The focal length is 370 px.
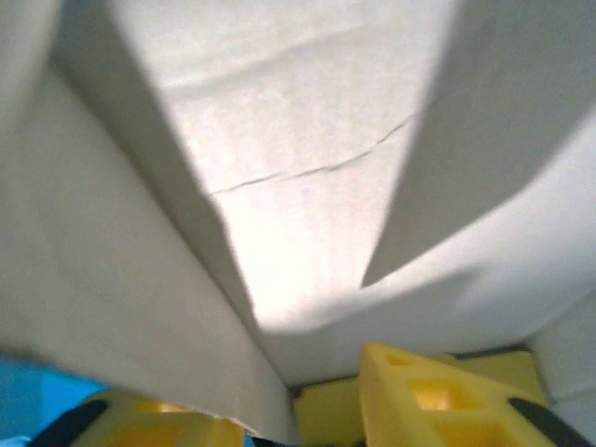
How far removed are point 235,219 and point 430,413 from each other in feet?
0.176

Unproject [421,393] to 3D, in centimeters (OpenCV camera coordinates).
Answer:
(2.4, 3.3, 7.1)

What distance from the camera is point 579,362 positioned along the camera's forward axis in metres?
0.159

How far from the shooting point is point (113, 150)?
2.76 inches

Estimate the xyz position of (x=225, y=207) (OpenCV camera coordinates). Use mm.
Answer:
(-16, -4, 79)

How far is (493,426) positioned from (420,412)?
1.1 cm

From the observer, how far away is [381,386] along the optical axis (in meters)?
0.072

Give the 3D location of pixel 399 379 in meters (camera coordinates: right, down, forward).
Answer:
(0.020, 0.030, 0.070)

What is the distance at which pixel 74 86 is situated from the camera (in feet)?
0.203

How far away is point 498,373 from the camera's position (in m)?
0.195

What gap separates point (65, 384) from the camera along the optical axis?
2.091 feet

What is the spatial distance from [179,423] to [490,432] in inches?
1.98

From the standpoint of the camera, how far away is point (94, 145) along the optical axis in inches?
2.56

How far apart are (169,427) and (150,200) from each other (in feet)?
0.148

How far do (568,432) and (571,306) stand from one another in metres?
0.131

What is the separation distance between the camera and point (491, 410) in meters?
0.060

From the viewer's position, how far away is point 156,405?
7.0 cm
